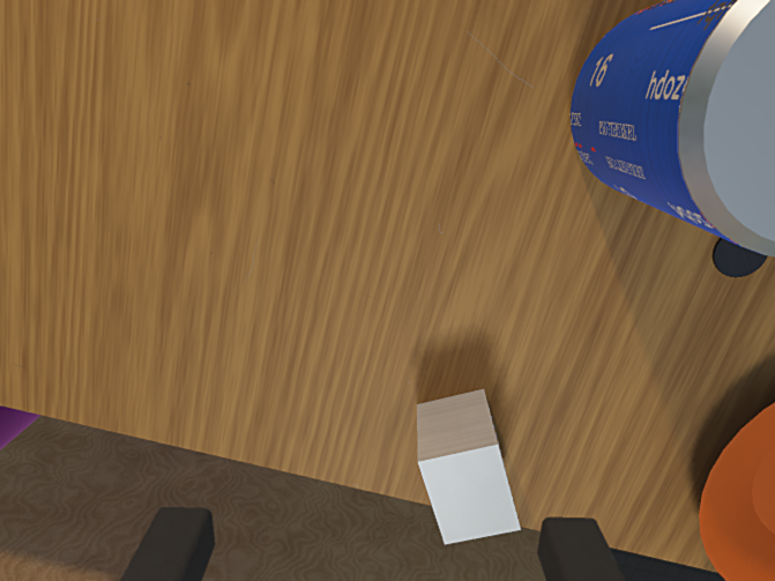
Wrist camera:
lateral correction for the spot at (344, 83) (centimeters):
left 1.6
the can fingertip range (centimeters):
12.0
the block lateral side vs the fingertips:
right
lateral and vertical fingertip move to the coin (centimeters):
right 15.7 and up 0.3
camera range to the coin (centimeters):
25.2
